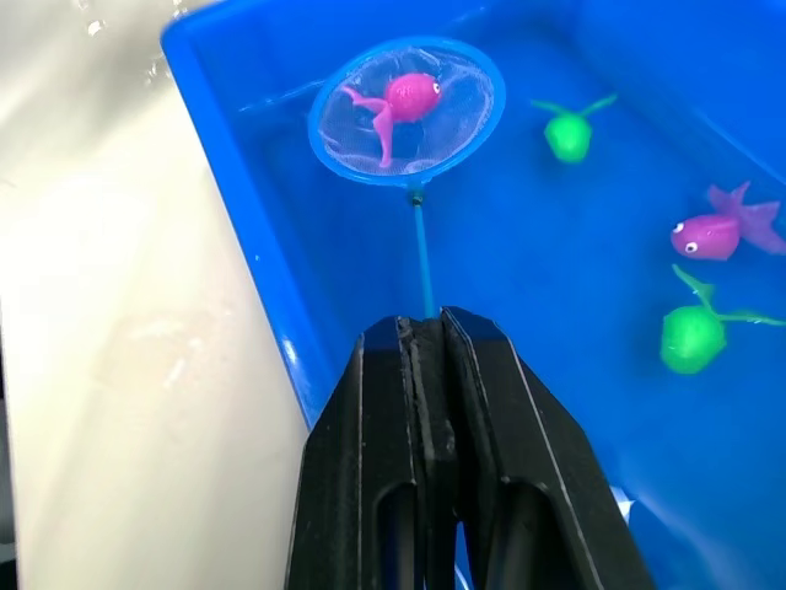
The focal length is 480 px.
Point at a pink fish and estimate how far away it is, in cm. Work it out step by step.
Location: (413, 95)
Edges: (372, 123), (440, 89)
Size in the image = √((440 - 372)² + (123 - 89)²) = 76 px
True size ≈ 2.9 cm
Distance from the camera = focal length · true size / size in the image = 480 · 2.9 / 76 = 18.3 cm
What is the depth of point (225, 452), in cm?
18.7
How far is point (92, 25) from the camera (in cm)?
35.3
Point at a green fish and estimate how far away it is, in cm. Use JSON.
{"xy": [694, 331], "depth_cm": 15.3}
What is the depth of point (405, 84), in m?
0.182
